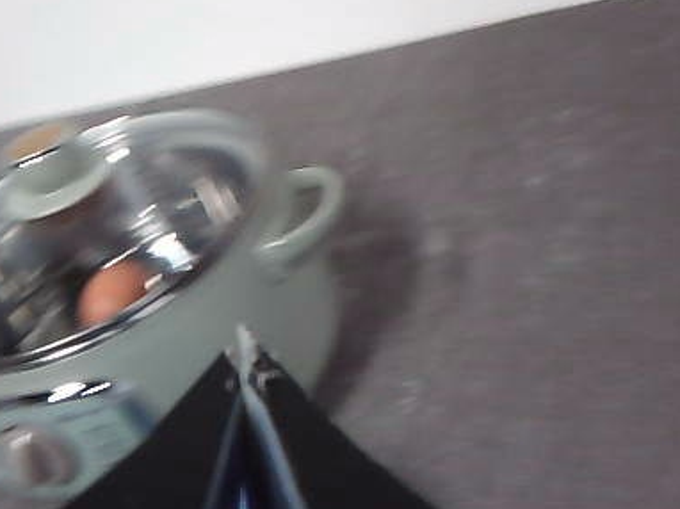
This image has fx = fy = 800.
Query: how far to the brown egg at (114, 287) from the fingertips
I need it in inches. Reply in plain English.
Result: The distance separating the brown egg at (114, 287) from the fingertips is 14.7 inches.
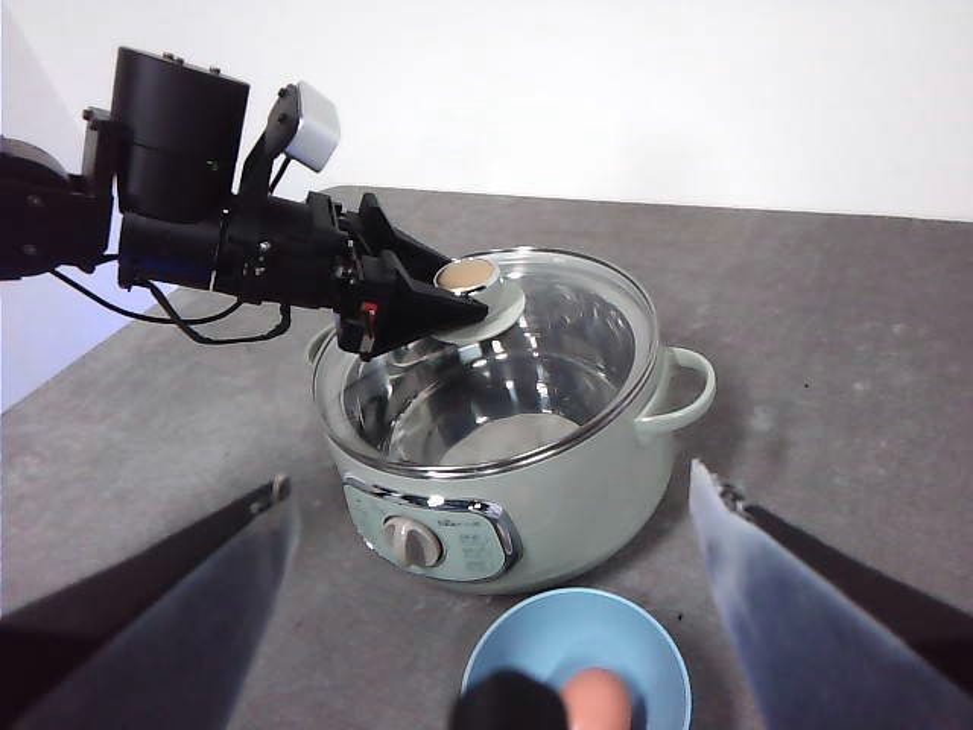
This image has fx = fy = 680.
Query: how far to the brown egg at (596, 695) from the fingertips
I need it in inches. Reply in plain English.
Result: The distance separating the brown egg at (596, 695) from the fingertips is 11.2 inches.
